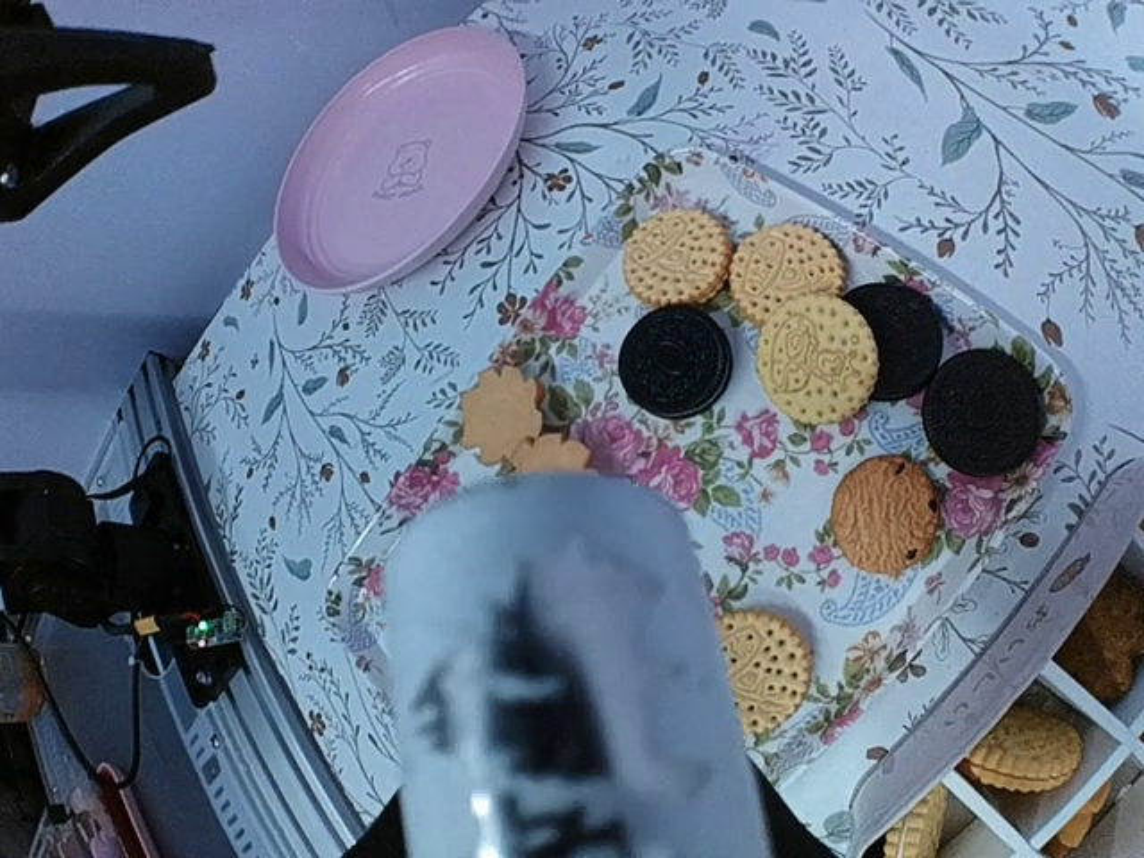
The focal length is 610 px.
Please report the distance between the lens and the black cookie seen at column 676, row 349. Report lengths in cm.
The camera is 23.7 cm from the black cookie seen at column 676, row 349.

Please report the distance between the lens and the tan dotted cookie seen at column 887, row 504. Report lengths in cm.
The camera is 19.6 cm from the tan dotted cookie seen at column 887, row 504.

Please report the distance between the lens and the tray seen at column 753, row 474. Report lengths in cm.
The camera is 22.6 cm from the tray seen at column 753, row 474.

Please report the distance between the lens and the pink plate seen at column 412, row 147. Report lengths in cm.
The camera is 35.5 cm from the pink plate seen at column 412, row 147.

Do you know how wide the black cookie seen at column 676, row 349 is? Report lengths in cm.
Around 4.5 cm, I'd say.

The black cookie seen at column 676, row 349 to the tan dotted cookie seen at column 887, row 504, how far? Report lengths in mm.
Best guess: 101 mm.

